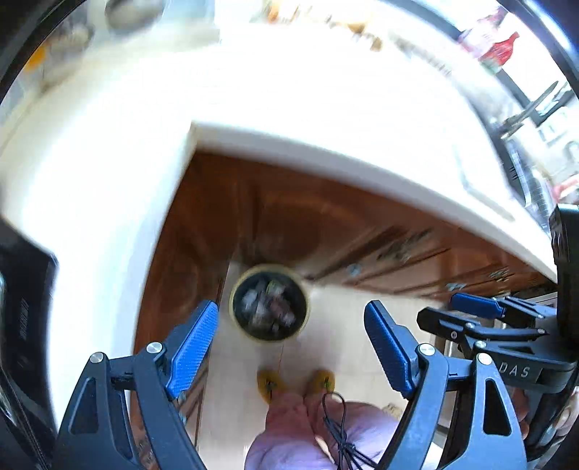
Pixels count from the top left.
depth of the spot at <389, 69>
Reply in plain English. The distance between the lens and the spot at <389, 69> is 0.285 meters.
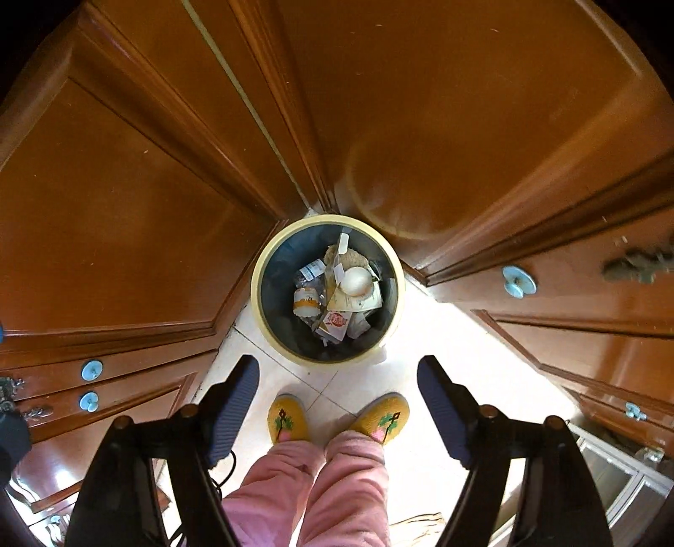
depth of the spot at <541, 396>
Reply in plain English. The distance between the lens and the spot at <541, 396> is 0.526 meters.
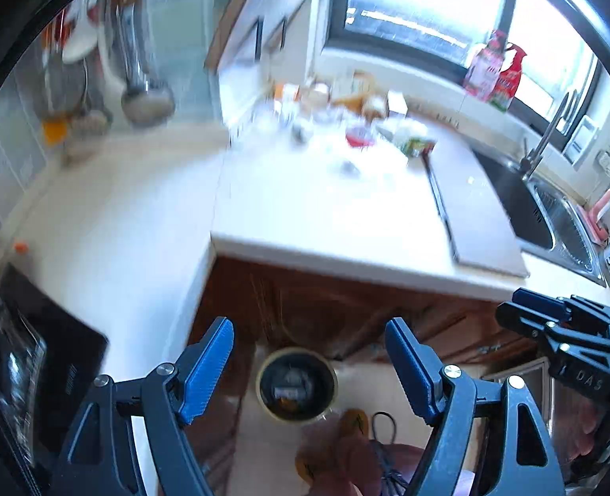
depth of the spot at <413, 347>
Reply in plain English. The distance between the lens and the spot at <413, 347> is 0.086 meters.
